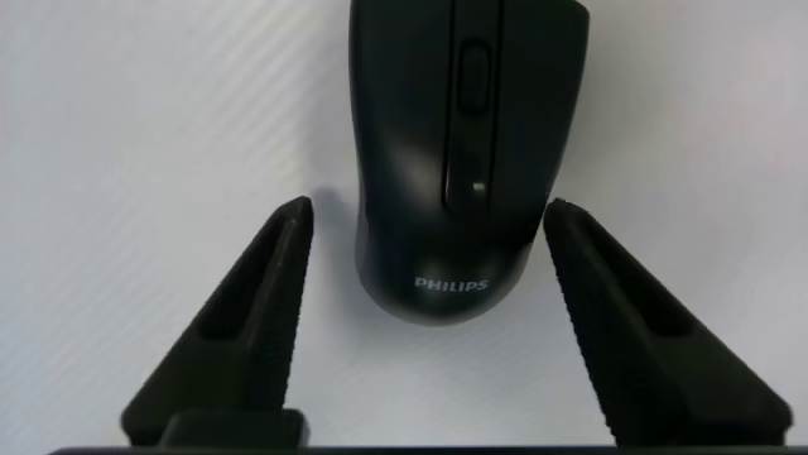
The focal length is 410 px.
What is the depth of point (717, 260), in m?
0.155
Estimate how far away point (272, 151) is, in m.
0.131
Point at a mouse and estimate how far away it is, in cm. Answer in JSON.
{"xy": [467, 65], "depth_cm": 9.3}
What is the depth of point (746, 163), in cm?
13.8
